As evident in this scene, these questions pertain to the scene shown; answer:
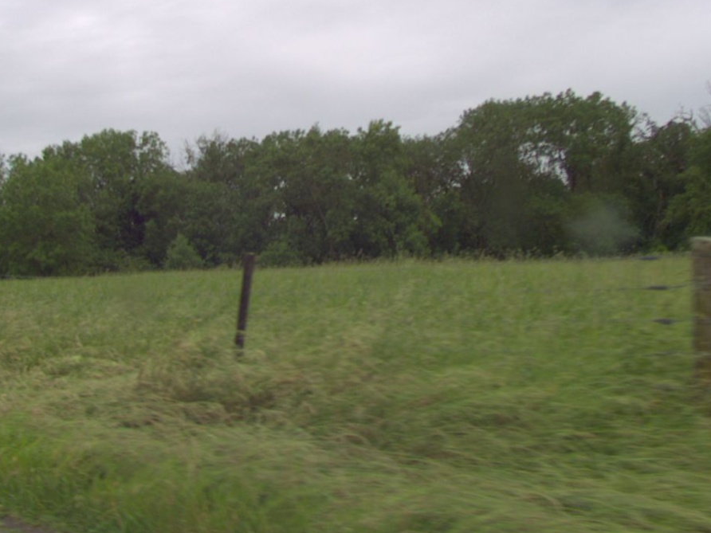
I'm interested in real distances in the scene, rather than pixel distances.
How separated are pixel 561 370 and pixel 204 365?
306 cm

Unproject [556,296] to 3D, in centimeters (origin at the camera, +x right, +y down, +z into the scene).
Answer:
(256, 38, 1106)

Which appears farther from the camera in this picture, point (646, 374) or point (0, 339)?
point (0, 339)

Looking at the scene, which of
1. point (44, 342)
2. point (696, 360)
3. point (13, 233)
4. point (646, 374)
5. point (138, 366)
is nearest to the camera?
point (696, 360)

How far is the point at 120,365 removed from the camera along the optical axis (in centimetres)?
734

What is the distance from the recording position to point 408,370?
18.6ft

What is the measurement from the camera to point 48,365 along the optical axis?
7.75 m

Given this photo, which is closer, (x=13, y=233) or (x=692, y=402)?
(x=692, y=402)

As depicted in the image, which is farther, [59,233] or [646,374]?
[59,233]

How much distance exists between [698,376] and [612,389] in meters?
0.64

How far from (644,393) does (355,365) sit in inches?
73.8

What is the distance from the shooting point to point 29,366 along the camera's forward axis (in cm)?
808

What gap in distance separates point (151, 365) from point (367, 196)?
243ft

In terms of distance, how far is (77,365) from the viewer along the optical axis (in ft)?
24.3

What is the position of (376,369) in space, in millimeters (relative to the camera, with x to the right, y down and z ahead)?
(132, 736, 5990)

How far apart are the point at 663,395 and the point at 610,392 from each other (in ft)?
0.97

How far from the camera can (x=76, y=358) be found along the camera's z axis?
7.56 m

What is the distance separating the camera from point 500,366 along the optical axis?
19.7 ft

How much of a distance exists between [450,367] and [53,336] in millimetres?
4450

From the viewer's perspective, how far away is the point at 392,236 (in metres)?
81.7

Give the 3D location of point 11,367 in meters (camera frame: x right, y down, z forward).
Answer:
(-3.78, 1.09, 8.28)

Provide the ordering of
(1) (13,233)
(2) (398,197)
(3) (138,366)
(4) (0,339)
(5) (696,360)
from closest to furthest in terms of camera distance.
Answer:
(5) (696,360) < (3) (138,366) < (4) (0,339) < (1) (13,233) < (2) (398,197)

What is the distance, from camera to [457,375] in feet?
20.0
